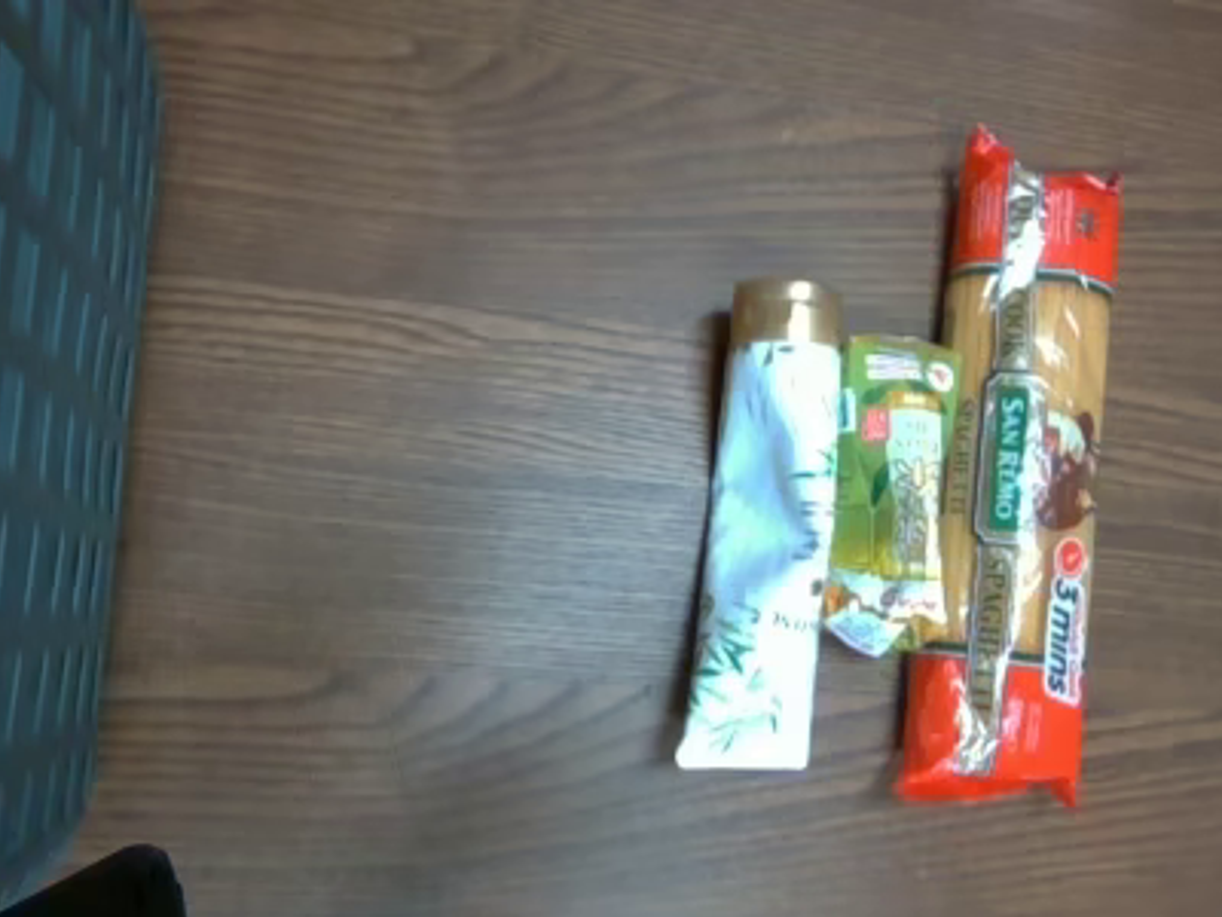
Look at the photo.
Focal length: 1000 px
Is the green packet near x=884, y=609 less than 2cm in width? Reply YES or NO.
NO
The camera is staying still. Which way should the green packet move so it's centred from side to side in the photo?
left
